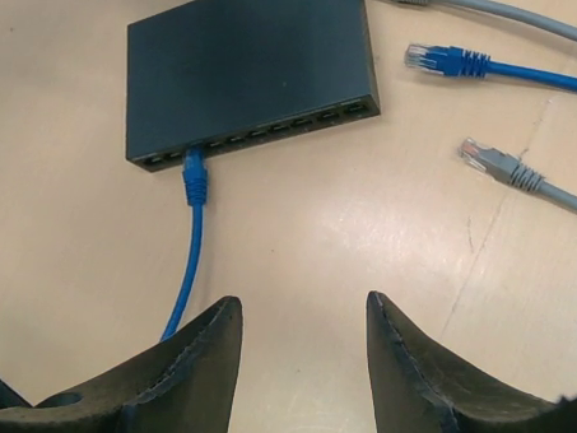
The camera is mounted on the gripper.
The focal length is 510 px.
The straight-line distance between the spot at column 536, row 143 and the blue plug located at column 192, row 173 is 19.3 cm.
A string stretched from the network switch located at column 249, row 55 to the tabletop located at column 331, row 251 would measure 12.8 cm.
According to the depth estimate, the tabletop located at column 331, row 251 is 27.8 cm from the camera.
